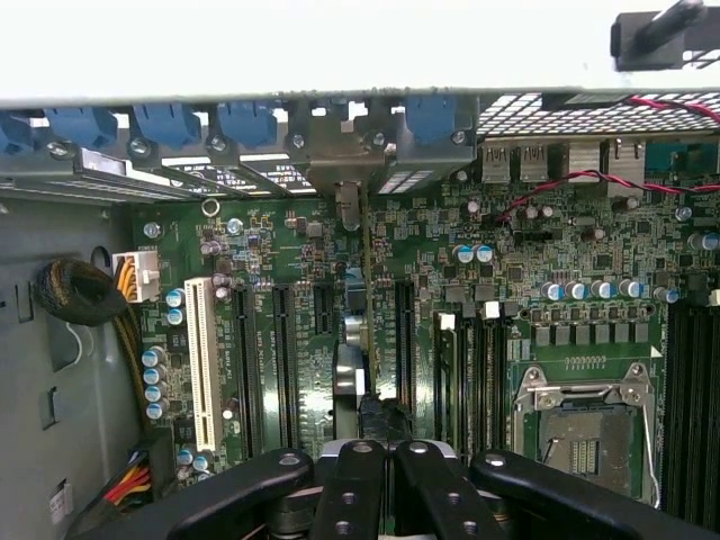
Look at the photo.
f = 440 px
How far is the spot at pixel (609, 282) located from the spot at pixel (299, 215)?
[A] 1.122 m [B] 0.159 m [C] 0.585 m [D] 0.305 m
B
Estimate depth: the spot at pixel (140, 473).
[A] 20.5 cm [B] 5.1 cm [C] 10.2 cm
A
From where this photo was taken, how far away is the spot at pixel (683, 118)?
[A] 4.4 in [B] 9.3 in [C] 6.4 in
C
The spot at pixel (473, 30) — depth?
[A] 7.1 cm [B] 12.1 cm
A
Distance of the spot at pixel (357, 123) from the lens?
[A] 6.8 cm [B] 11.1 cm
B
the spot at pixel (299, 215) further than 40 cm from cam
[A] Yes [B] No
B
